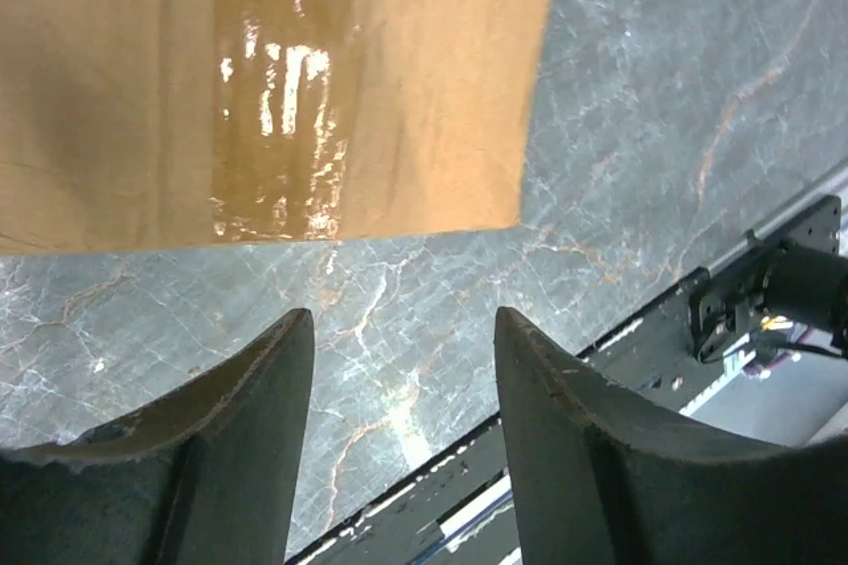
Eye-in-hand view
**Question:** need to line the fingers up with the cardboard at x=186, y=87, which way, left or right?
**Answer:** Left.

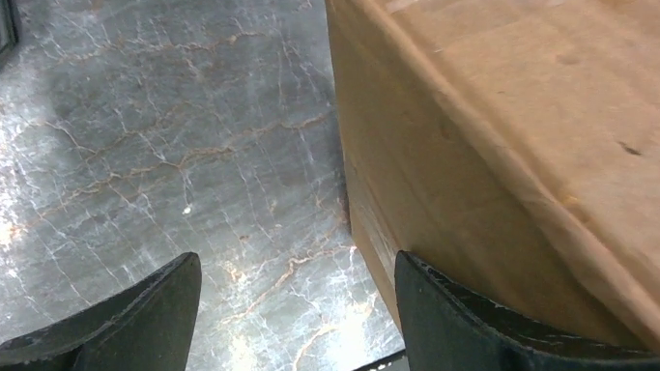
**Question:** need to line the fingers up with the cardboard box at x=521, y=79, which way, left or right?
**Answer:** Right.

